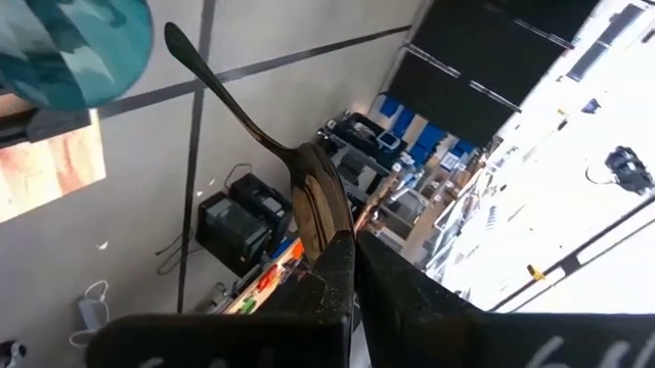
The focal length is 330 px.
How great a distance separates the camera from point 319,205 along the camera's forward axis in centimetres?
12.8

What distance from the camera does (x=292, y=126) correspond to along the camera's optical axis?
300.1 centimetres

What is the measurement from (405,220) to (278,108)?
11.735ft

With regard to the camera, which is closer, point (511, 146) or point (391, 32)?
point (391, 32)

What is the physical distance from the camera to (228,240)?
2.49 m

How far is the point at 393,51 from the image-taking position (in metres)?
4.21

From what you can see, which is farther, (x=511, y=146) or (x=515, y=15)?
(x=511, y=146)

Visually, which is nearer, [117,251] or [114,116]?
[114,116]

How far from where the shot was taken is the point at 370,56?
11.998 feet

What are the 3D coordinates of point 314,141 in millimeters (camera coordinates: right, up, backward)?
(-109, 504, -3722)

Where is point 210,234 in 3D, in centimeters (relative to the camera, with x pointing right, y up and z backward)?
(-88.5, -37.2, -257.6)

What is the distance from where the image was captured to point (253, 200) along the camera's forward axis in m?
2.64

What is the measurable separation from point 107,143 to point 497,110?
184.73 inches

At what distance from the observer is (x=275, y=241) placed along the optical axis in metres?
2.77

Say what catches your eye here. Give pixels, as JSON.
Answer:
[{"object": "spoon", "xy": [254, 130]}]

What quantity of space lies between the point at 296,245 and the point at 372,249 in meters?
2.68

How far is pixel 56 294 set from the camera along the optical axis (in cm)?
175.5

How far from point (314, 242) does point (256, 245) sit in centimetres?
246.5
